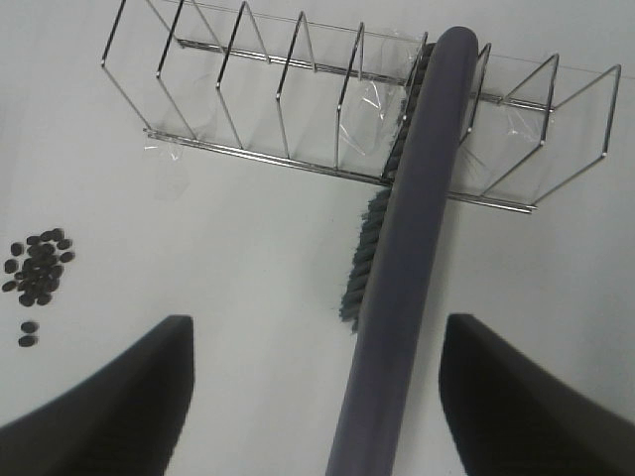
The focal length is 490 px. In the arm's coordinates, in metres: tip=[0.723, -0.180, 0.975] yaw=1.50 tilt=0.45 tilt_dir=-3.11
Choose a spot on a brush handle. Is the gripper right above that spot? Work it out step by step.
Brush handle: at (408, 249)
Going straight down, the gripper lands at: (326, 291)
Offset right in the image ≈ 0.044 m
Offset up in the image ≈ 0.028 m
Image right, in the arm's axes = (cos(yaw), sin(yaw)) = (cos(1.50), sin(1.50)) = (0.071, 0.997)
Image up, in the arm's axes = (-sin(yaw), cos(yaw)) = (-0.997, 0.071)
Move = offset right · image right + offset up · image up = 0.044 · (0.071, 0.997) + 0.028 · (-0.997, 0.071) = (-0.025, 0.046) m
Target = tip + move = (0.723, -0.180) + (-0.025, 0.046) = (0.698, -0.134) m
Distance to move = √((-0.025)² + 0.046²) = 0.052 m
Lined up (within 0.02 m)? 0.052 ≥ 0.02, so no
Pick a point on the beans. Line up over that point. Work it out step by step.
Beans: at (39, 269)
Going straight down, the gripper lands at: (326, 291)
Offset right in the image ≈ -0.217 m
Offset up in the image ≈ 0.016 m
Image right, in the arm's axes = (cos(yaw), sin(yaw)) = (cos(1.50), sin(1.50)) = (0.071, 0.997)
Image up, in the arm's axes = (-sin(yaw), cos(yaw)) = (-0.997, 0.071)
Move = offset right · image right + offset up · image up = -0.217 · (0.071, 0.997) + 0.016 · (-0.997, 0.071) = (-0.031, -0.215) m
Target = tip + move = (0.723, -0.180) + (-0.031, -0.215) = (0.692, -0.395) m
Distance to move = √((-0.031)² + (-0.215)²) = 0.217 m
Lined up to begin with (within 0.02 m)? 0.217 ≥ 0.02, so no
